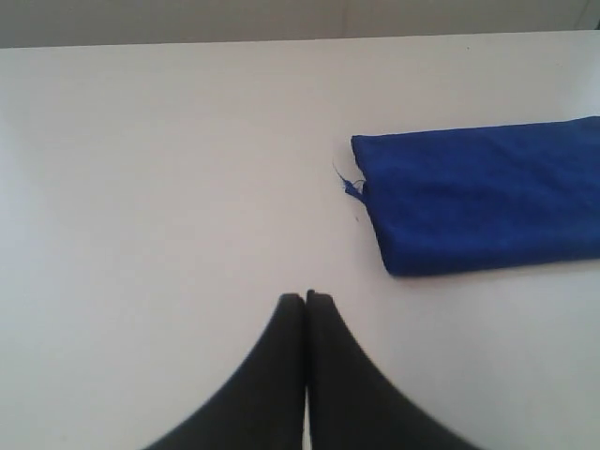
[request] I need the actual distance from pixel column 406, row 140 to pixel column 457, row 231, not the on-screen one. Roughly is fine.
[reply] 13 centimetres
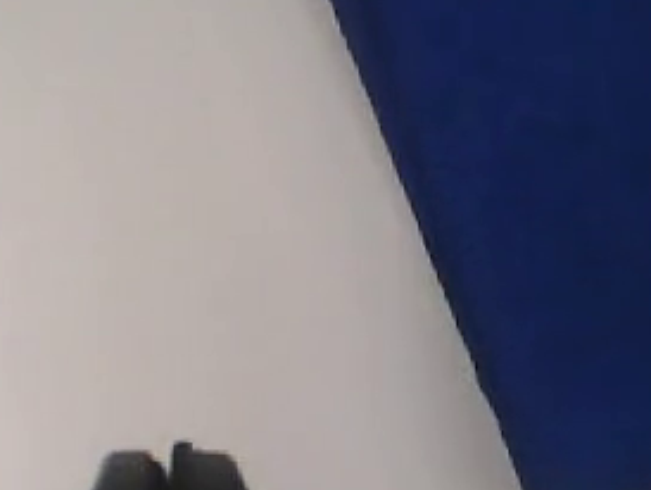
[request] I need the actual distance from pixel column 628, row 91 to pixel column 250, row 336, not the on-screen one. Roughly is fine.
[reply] 12 centimetres
